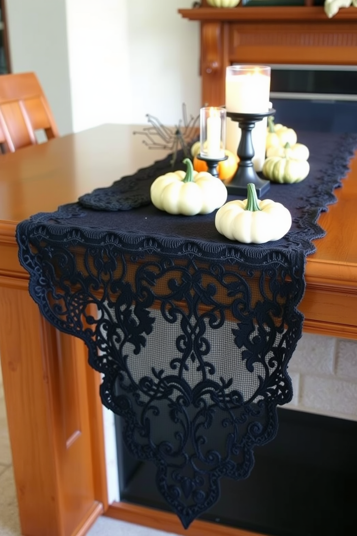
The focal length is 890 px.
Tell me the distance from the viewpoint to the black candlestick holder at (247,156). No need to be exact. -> The camera is 1.5m from the black candlestick holder at (247,156).
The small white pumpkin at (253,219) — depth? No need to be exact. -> It's roughly 1.2m from the lens.
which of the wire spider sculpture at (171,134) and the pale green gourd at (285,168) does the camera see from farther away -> The wire spider sculpture is deeper.
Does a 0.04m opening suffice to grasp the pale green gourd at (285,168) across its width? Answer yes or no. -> No.
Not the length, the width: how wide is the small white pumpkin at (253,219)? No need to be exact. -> About 0.1m, judging by the image.
